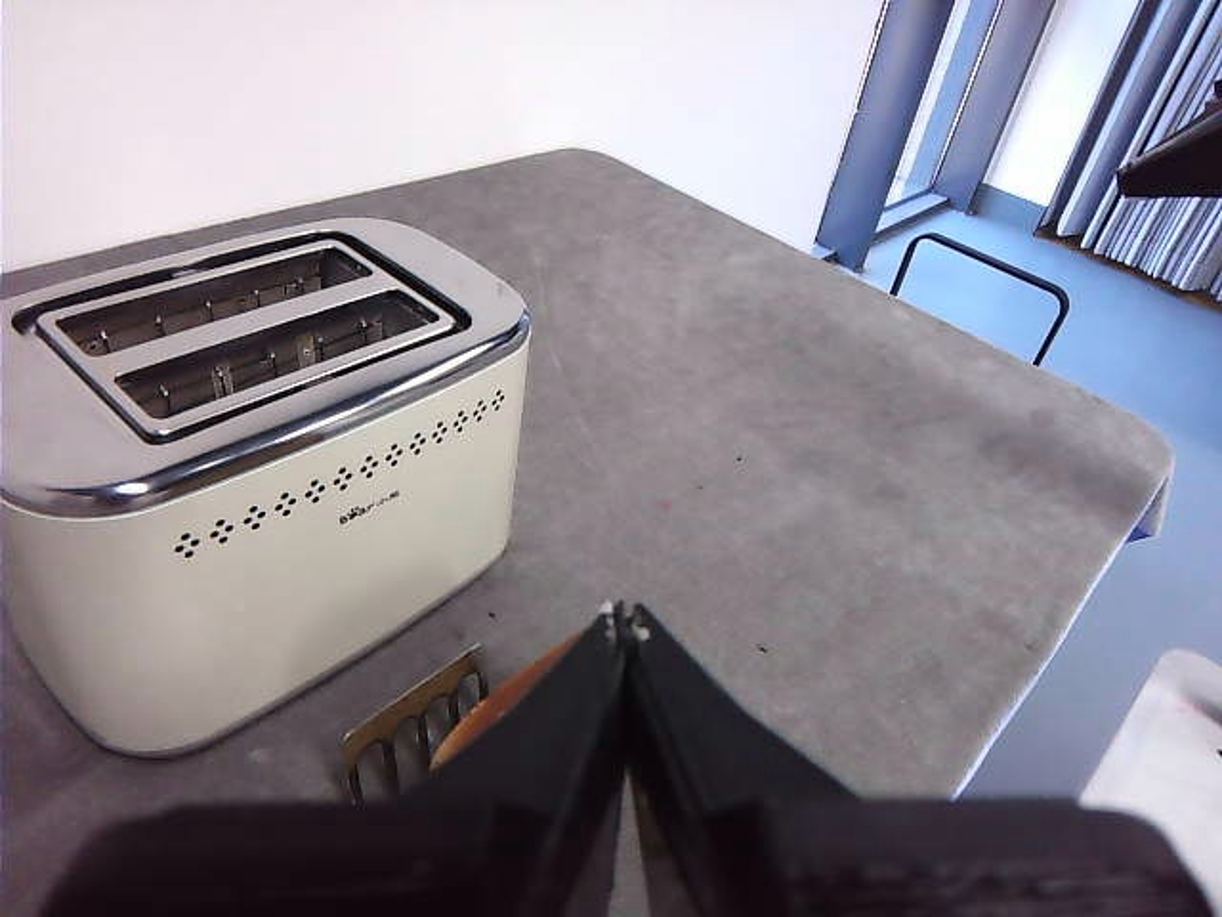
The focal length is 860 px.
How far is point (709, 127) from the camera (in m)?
1.378
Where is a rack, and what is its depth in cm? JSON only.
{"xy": [411, 719], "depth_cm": 42.1}
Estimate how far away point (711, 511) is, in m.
0.620
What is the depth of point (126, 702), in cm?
36.7
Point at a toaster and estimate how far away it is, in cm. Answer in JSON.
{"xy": [270, 480], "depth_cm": 34.2}
